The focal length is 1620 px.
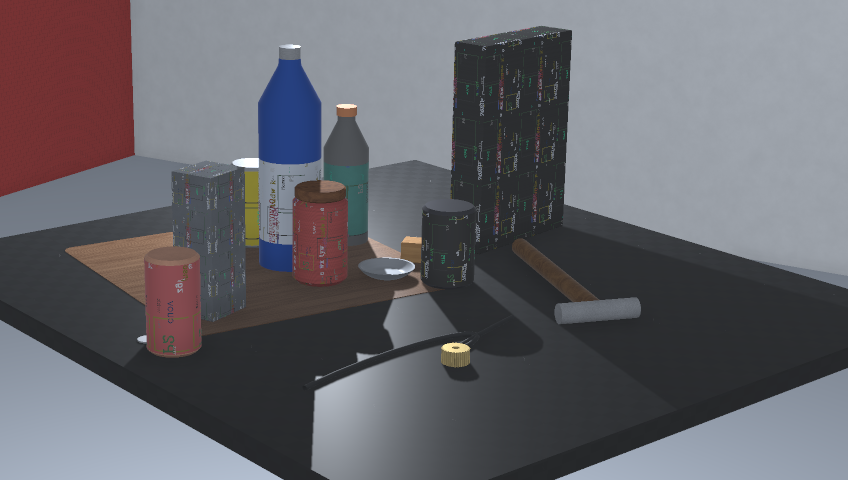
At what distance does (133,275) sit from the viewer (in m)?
2.248

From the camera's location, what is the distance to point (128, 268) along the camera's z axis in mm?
2278

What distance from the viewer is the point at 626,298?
2121mm

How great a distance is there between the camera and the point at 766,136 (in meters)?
5.392

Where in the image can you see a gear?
(455, 355)

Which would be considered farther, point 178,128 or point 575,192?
point 178,128

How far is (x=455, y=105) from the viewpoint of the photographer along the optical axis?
92.59 inches

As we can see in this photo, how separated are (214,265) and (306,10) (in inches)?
165.41

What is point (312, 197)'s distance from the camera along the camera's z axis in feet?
7.153

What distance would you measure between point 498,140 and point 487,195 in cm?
8.2

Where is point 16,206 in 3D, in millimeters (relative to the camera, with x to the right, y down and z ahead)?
(-1493, -123, 5952)

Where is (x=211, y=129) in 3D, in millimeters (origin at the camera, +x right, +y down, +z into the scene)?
(-852, -443, 6511)

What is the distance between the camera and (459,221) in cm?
219.1

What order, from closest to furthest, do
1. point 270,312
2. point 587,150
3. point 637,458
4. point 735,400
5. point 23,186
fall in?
point 735,400, point 270,312, point 637,458, point 587,150, point 23,186

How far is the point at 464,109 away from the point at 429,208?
20.8 centimetres

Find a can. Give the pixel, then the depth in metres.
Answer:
[172,301], 1.928 metres

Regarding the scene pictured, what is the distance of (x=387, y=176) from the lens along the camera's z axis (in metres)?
2.806

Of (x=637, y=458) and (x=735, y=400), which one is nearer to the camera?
(x=735, y=400)

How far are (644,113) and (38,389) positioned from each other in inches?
92.71
